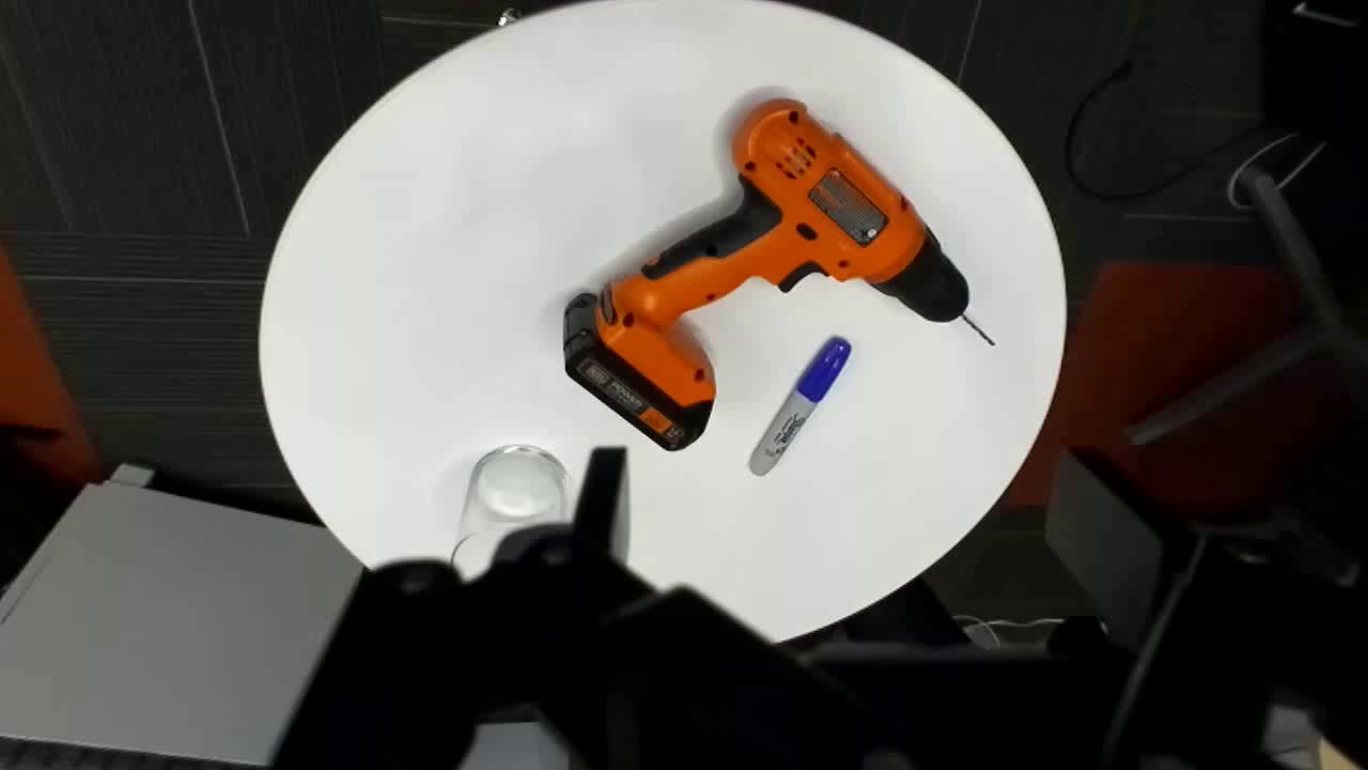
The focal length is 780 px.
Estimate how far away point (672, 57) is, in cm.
45.5
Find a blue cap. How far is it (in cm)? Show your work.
Location: (824, 367)
Edges: (805, 396), (844, 339)
Size in the image = sqrt((844 - 805)^2 + (396 - 339)^2) = 69 px
Real size ≈ 5.1 cm
Distance = focal length * real size / size in the image = 780 * 5.1 / 69 = 57.7 cm
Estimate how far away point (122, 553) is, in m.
1.302
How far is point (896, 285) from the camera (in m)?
0.498
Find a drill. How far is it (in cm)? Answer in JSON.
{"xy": [824, 220], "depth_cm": 47.0}
